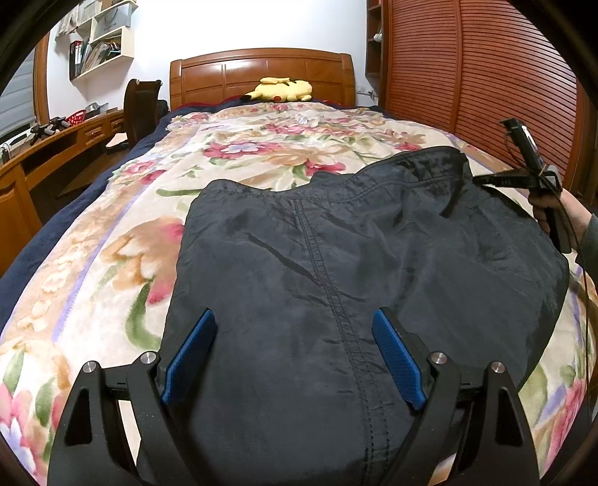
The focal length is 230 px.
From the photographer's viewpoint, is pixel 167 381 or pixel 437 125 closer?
pixel 167 381

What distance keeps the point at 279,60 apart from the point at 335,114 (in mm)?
773

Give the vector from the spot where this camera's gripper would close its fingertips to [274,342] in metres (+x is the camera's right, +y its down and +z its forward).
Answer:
(-0.010, 0.011, -0.017)

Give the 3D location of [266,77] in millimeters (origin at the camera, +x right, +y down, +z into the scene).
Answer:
(-211, -1309, 1371)

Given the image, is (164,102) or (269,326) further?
(164,102)

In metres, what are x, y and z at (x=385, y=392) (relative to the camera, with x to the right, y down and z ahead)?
(0.042, 0.064, 0.086)

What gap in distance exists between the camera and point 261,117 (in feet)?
3.48

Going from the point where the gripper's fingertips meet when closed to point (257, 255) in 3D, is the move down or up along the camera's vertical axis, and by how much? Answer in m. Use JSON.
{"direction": "up", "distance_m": 0.032}

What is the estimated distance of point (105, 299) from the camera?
182 millimetres

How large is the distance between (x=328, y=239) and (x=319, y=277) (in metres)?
0.04

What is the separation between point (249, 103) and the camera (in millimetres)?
1287

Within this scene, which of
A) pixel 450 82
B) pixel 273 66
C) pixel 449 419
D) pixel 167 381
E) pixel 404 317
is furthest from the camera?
pixel 273 66

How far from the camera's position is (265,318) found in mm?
126

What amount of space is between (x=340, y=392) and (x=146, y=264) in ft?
0.79

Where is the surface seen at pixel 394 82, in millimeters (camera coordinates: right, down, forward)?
(707, -1207, 1209)

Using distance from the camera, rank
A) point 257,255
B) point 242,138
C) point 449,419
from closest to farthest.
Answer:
point 449,419
point 257,255
point 242,138

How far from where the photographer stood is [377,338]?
0.11m

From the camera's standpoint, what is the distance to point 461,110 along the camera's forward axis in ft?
2.67

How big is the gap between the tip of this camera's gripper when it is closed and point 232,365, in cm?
4.7

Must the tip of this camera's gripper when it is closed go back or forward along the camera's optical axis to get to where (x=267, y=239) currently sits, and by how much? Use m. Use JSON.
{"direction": "forward", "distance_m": 0.054}

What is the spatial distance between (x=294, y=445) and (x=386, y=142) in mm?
832

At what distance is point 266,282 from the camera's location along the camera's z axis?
0.484ft

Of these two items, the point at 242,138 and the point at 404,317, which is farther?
the point at 242,138

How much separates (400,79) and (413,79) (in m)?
0.14

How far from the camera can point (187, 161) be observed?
1.628ft

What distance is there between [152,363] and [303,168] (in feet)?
1.48

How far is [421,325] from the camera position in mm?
122
